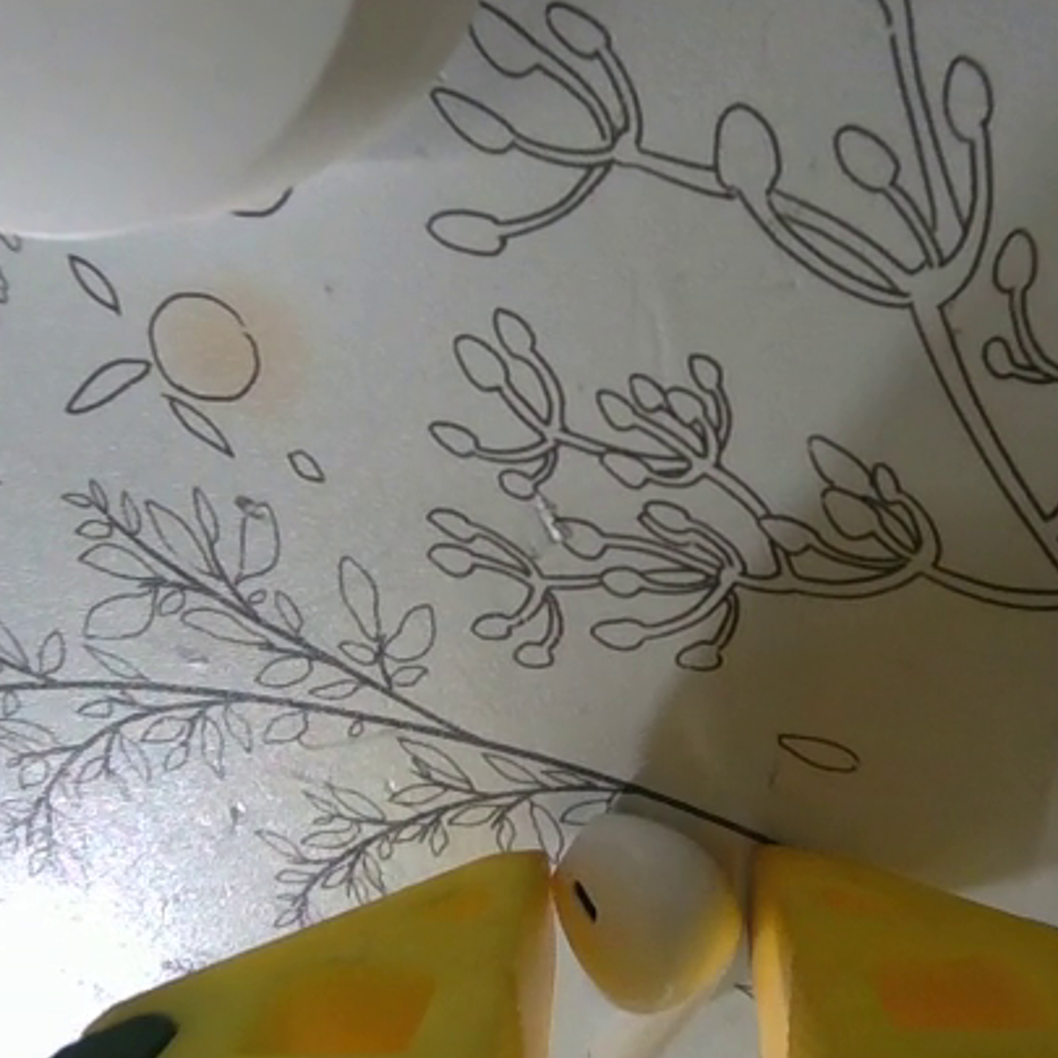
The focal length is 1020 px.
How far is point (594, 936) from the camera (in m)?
0.087
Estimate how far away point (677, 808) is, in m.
0.091
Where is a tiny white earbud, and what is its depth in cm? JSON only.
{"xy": [646, 907], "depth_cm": 8.6}
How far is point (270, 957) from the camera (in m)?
0.071
